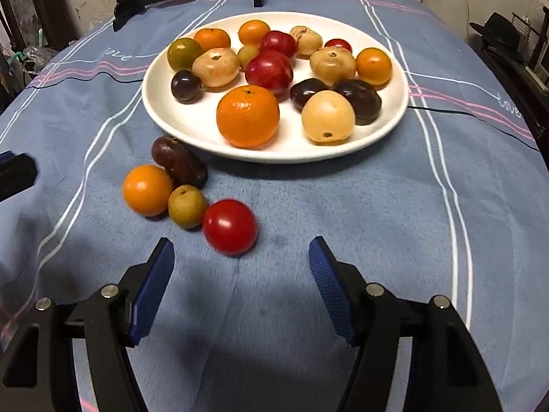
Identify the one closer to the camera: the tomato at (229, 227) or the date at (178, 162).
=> tomato
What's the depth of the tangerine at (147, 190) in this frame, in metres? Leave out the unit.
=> 0.149
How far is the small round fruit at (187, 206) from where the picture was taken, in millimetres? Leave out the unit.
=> 144
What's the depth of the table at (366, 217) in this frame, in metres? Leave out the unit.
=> 0.145
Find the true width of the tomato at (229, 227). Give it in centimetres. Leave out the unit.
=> 3.1
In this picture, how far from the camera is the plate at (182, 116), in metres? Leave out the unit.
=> 0.209
